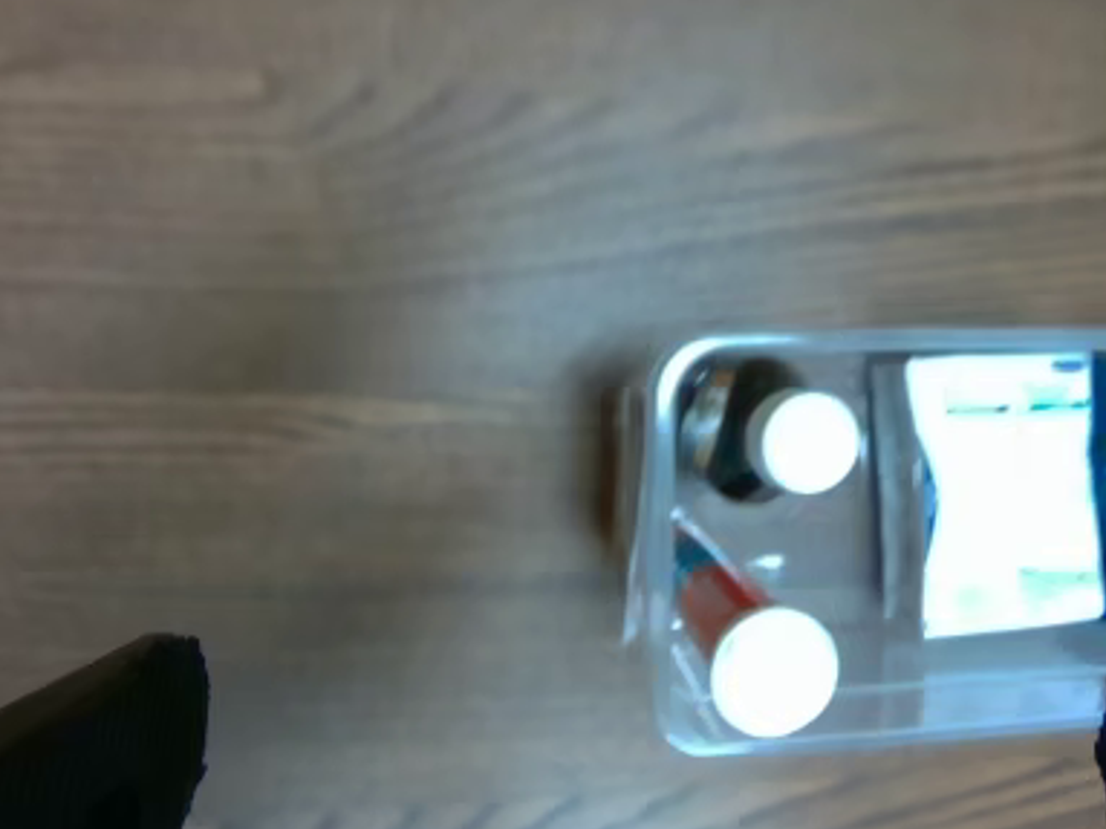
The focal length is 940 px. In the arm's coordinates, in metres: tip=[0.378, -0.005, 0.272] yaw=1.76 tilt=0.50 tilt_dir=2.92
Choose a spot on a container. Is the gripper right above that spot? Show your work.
Container: pixel (945, 688)
Spot straight below the gripper: (497, 437)
Offset right in the image ≈ 0.154 m
Offset up in the image ≈ -0.084 m
Image right, in the arm's axes = (cos(yaw), sin(yaw)) = (cos(1.76), sin(1.76)) = (-0.188, 0.982)
Image up, in the arm's axes = (-sin(yaw), cos(yaw)) = (-0.982, -0.188)
Move = offset right × image right + offset up × image up = 0.154 × (-0.188, 0.982) + (-0.084) × (-0.982, -0.188) = (0.054, 0.167) m
New position = tip + move = (0.378, -0.005) + (0.054, 0.167) = (0.432, 0.162) m
Length of the move = √(0.054² + 0.167²) = 0.176 m
Lined up (within 0.02 m)? 0.176 ≥ 0.02, so no
